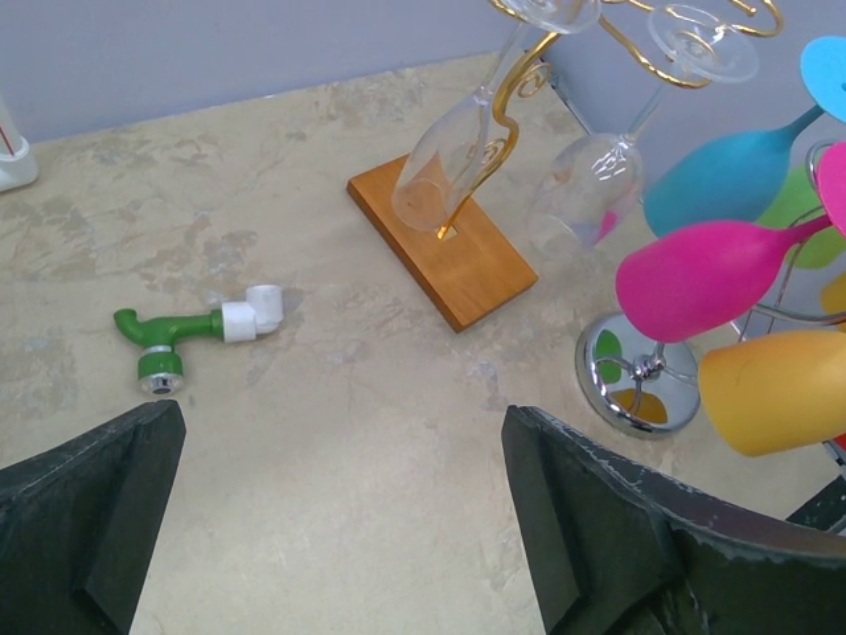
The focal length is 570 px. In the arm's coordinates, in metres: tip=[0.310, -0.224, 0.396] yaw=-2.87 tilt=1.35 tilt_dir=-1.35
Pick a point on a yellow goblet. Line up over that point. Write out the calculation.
Yellow goblet: pixel (796, 384)
Where the gripper would land: (263, 563)
Gap right in the image ~ 0.322 m
Gap up in the image ~ 0.091 m
Image right, in the arm's axes = (cos(yaw), sin(yaw)) = (cos(-2.87), sin(-2.87)) = (-0.963, -0.268)
Image up, in the arm's axes = (-sin(yaw), cos(yaw)) = (0.268, -0.963)
Move = gap right * image right + gap up * image up = 0.322 * (-0.963, -0.268) + 0.091 * (0.268, -0.963) = (-0.286, -0.174) m
Target = tip + move = (0.310, -0.224) + (-0.286, -0.174) = (0.024, -0.398) m
Length of the move = sqrt((-0.286)**2 + (-0.174)**2) = 0.335 m
Lined up before moving (within 0.02 m)? 0.335 >= 0.02, so no
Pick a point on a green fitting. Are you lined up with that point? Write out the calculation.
Green fitting: pixel (157, 334)
Where the gripper would land: (263, 563)
Gap right in the image ~ -0.112 m
Gap up in the image ~ 0.185 m
Image right, in the arm's axes = (cos(yaw), sin(yaw)) = (cos(-2.87), sin(-2.87)) = (-0.963, -0.268)
Image up, in the arm's axes = (-sin(yaw), cos(yaw)) = (0.268, -0.963)
Move = gap right * image right + gap up * image up = -0.112 * (-0.963, -0.268) + 0.185 * (0.268, -0.963) = (0.157, -0.148) m
Target = tip + move = (0.310, -0.224) + (0.157, -0.148) = (0.467, -0.372) m
Length of the move = sqrt(0.157**2 + (-0.148)**2) = 0.216 m
Lined up (within 0.02 m)? 0.216 >= 0.02, so no
